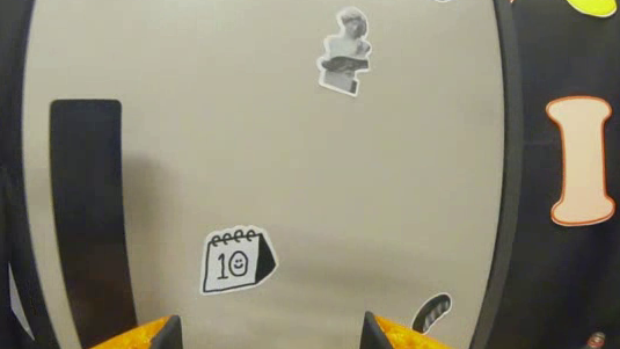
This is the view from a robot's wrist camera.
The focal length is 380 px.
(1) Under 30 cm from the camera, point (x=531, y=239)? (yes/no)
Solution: No
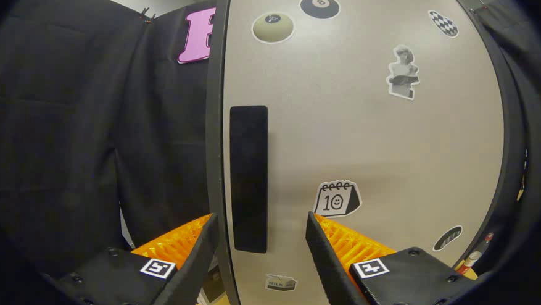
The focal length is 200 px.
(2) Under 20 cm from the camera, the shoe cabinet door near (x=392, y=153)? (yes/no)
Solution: Yes
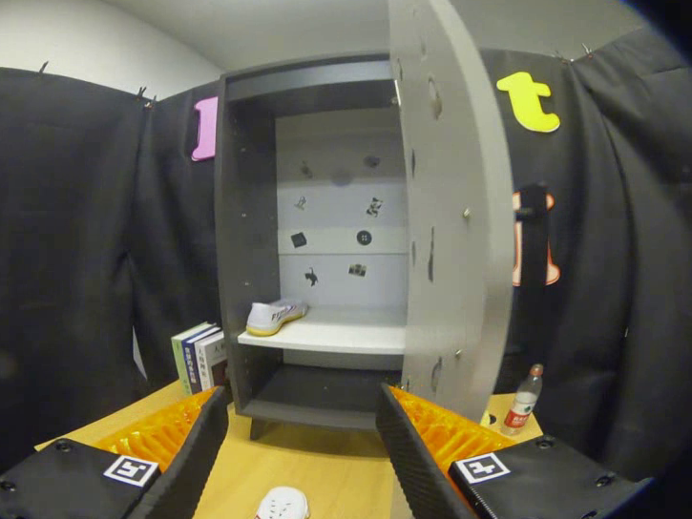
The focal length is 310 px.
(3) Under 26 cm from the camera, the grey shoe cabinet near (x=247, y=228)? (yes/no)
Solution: No
